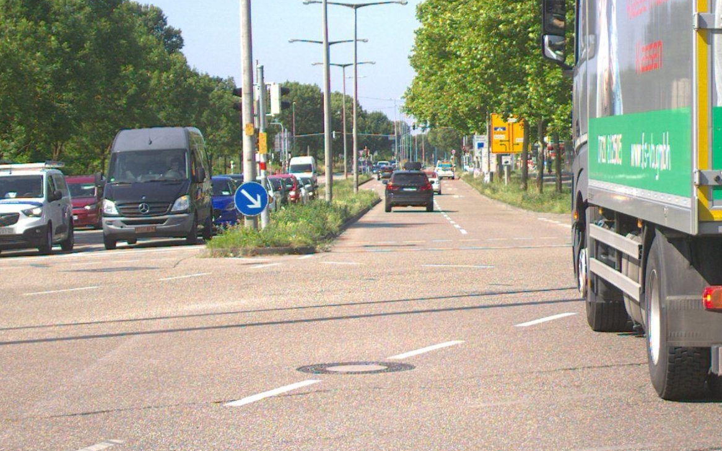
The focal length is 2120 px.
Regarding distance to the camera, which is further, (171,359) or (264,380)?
(171,359)

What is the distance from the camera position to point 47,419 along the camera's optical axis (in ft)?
42.5

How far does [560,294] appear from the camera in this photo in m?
22.3

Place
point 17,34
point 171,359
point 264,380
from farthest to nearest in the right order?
point 17,34
point 171,359
point 264,380

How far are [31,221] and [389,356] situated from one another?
90.3ft

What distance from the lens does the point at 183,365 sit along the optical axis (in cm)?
1600

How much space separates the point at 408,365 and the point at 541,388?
2.00m

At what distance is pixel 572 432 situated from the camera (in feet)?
38.4

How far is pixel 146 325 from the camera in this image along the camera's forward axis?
1976 centimetres

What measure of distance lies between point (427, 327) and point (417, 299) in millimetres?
3801

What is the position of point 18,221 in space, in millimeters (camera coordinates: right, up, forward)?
(-6894, 86, 42964)

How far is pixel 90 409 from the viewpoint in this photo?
43.7ft

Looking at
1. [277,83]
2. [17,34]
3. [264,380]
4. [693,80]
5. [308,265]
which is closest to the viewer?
[693,80]

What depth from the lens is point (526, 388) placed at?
1377cm

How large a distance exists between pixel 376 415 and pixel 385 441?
1.13 meters

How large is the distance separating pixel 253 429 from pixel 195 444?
664 millimetres

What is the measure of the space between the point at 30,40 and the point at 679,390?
6293 cm

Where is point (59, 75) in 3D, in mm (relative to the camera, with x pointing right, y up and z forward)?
(-10658, 5269, 75233)

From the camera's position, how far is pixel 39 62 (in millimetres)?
74172

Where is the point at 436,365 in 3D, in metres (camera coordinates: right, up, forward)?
(0.55, -1.02, 15.43)

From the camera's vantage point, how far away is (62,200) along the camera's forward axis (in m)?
43.2

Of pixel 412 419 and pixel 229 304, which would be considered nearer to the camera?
pixel 412 419

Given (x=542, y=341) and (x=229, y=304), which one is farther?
(x=229, y=304)
